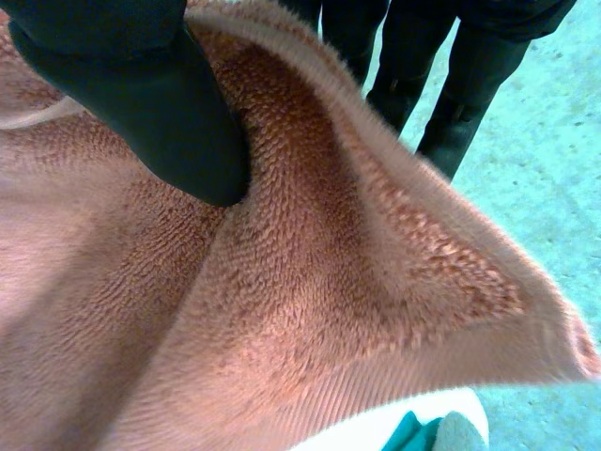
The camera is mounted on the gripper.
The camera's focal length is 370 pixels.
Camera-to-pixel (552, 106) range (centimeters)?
51

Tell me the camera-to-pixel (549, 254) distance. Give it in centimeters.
55

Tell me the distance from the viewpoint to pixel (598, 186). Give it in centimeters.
51

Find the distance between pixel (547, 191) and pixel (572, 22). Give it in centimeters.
23

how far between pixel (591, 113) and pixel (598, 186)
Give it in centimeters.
10

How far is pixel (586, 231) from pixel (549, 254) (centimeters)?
6

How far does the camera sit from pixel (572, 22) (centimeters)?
49

